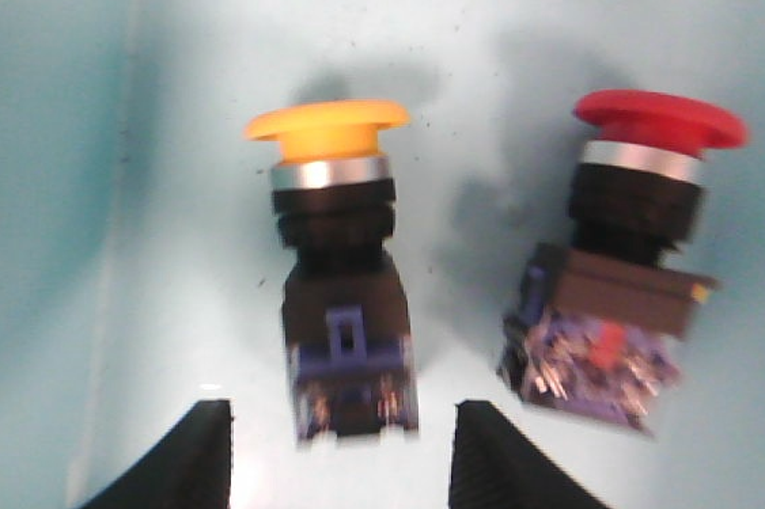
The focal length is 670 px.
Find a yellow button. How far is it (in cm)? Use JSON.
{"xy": [337, 128], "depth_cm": 14.6}
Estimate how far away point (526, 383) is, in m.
0.160
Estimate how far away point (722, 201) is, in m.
0.186
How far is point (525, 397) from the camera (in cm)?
15.9
